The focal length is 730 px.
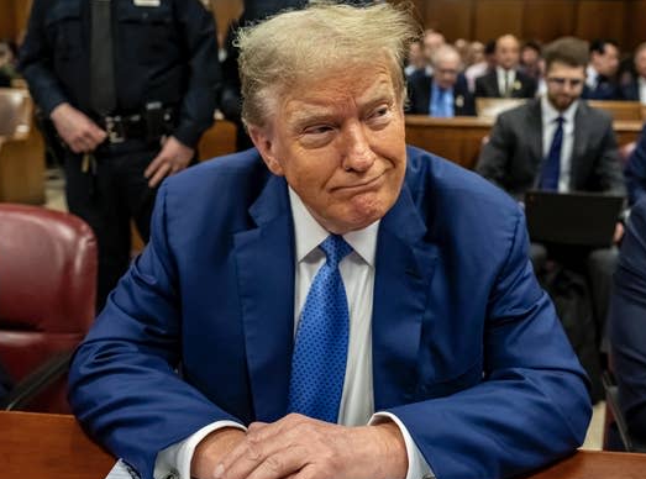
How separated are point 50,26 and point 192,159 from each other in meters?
0.76

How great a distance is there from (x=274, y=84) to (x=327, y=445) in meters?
0.53

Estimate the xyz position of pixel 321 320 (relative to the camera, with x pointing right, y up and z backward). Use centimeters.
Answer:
(0, -13, -122)

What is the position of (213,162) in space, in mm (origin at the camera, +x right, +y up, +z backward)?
(-206, 144, -1364)

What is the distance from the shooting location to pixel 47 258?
5.51 ft

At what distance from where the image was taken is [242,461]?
0.91 m

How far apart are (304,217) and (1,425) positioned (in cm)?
57

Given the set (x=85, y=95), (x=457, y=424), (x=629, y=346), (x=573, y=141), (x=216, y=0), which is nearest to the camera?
(x=457, y=424)

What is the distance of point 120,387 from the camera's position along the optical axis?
1.12m

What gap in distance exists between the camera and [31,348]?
1.69 m

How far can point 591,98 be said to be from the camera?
8.46 meters

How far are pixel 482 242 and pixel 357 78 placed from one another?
0.35 meters

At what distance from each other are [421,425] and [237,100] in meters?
2.22

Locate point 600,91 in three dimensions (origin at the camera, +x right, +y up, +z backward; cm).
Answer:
(322, 172, -856)

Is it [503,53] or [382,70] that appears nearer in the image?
[382,70]

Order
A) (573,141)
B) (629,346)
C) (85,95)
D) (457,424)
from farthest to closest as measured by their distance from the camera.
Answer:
(573,141) → (85,95) → (629,346) → (457,424)

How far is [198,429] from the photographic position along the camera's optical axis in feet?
3.39

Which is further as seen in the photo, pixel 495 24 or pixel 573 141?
pixel 495 24

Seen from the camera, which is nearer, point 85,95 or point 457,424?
point 457,424

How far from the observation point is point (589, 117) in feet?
12.1

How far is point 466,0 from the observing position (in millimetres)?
13038

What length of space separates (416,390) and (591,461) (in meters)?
0.30

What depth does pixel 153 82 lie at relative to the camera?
2.82 meters
